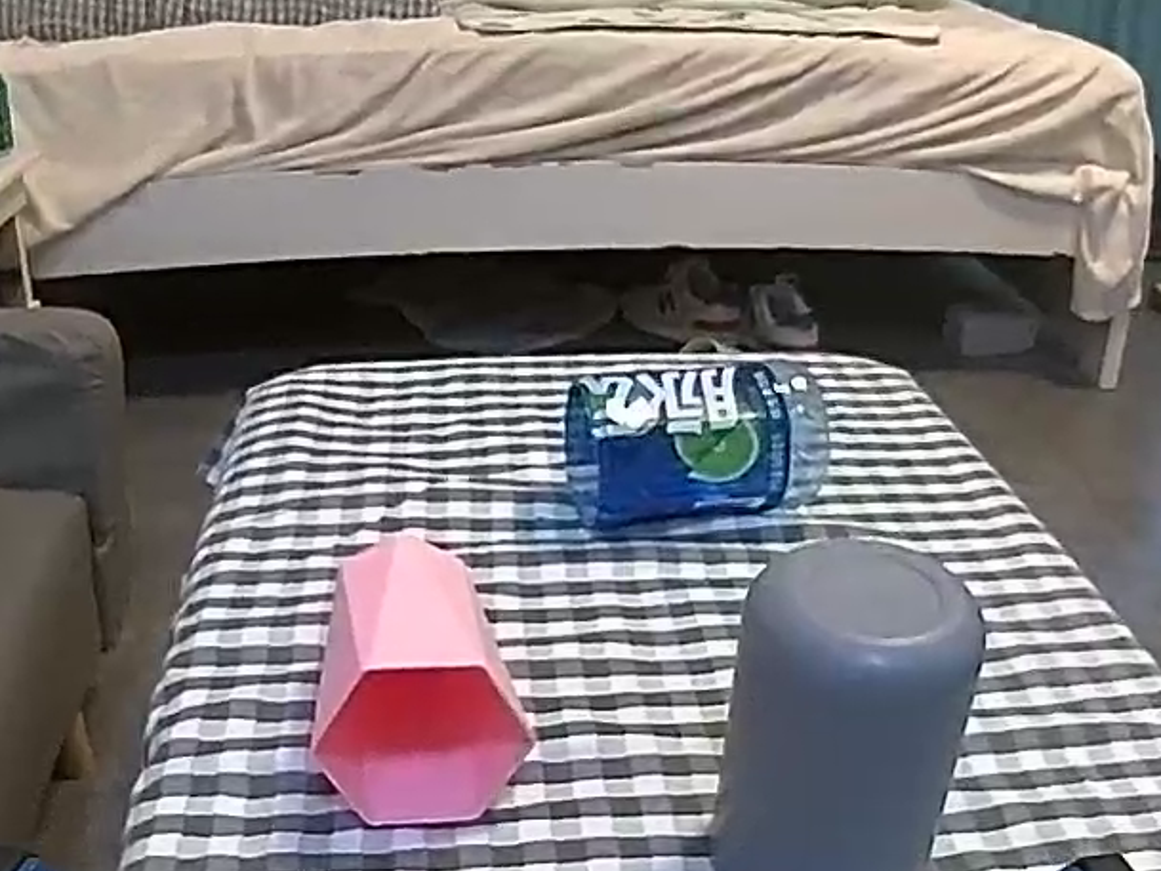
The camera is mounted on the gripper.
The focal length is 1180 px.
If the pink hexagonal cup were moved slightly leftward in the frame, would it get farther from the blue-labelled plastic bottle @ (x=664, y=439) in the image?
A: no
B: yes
B
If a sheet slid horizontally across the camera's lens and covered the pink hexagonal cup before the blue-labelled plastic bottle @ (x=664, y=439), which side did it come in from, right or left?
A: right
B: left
B
